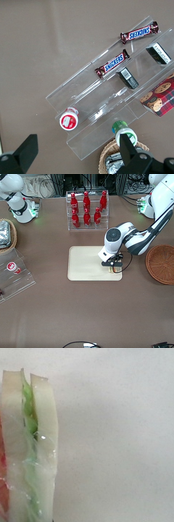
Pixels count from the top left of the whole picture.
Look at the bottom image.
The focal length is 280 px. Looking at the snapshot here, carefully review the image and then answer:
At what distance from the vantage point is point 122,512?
0.23 m

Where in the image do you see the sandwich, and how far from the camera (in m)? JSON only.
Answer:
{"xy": [9, 460], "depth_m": 0.136}

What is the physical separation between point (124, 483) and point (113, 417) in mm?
52

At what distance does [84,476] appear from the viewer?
22.1cm

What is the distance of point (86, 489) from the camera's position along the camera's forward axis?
0.22m

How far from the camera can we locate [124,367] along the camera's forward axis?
0.20m

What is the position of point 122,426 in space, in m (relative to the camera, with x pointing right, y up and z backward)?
(0.025, 0.006, -0.214)

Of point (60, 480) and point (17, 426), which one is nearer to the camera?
point (17, 426)

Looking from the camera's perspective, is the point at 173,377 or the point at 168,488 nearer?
the point at 173,377

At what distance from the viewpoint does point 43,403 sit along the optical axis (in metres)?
0.15

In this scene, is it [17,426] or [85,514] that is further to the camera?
[85,514]

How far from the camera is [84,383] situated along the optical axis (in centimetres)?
20.3

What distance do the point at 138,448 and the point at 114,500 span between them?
0.04m

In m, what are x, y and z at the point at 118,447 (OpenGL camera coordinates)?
(0.023, -0.009, -0.218)

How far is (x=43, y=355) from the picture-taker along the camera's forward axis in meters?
0.20

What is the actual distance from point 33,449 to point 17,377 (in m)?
0.05

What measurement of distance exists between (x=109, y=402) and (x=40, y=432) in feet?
0.26

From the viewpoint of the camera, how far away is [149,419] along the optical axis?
0.703 feet
